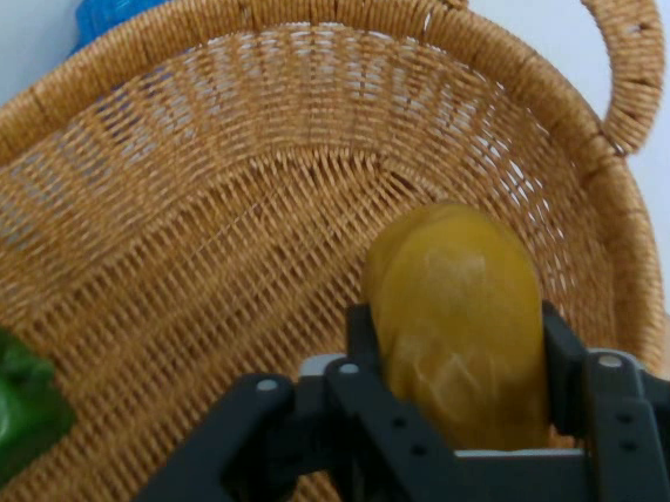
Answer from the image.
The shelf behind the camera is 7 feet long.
Pixel (38, 455) is how far from the camera? -> Depth: 27.8 centimetres.
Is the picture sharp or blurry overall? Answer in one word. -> Blurry
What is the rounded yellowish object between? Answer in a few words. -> The black gripper's jaws
Please tell me the depth of the yellow-ochre rounded vegetable seen at (464, 324) as seen from the camera. -> Approximately 16.2 centimetres.
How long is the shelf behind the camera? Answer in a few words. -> 7 feet
Does pixel (609, 297) lie beyond 55 centimetres of the camera? -> nope
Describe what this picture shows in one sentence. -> A black gripper holds a rounded yellow-ochre object over a woven basket, with part of a shiny green object at the left edge.
